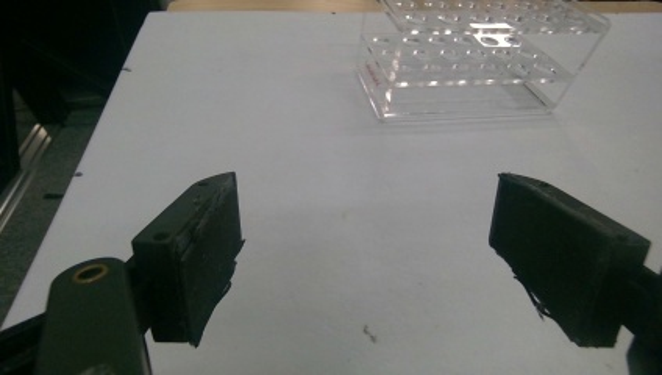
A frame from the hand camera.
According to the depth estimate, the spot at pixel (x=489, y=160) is 23.8cm from the camera.
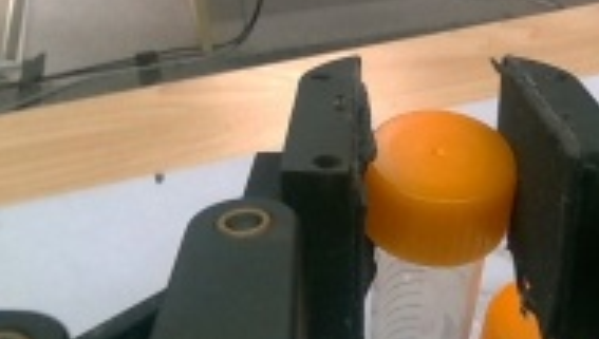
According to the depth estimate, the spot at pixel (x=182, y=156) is 37.0cm from the camera.
